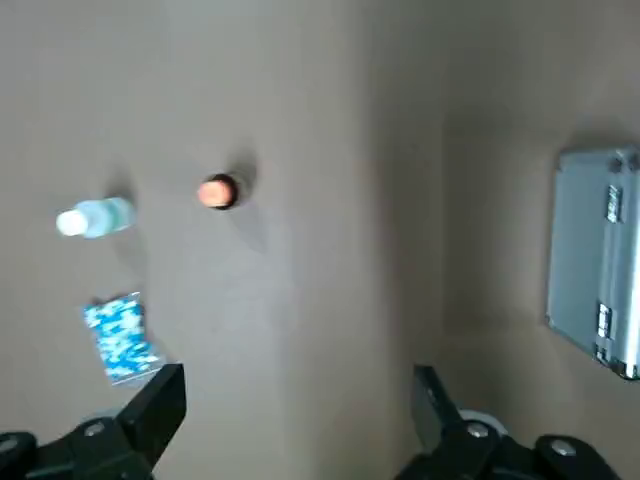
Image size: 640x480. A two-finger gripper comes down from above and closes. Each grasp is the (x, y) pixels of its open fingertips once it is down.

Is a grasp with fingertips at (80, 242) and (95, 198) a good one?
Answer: Yes

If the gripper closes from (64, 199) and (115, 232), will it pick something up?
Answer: Yes

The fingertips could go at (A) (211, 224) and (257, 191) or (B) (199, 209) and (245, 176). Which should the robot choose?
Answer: B

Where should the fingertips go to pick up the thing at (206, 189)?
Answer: [[218, 166], [228, 217]]

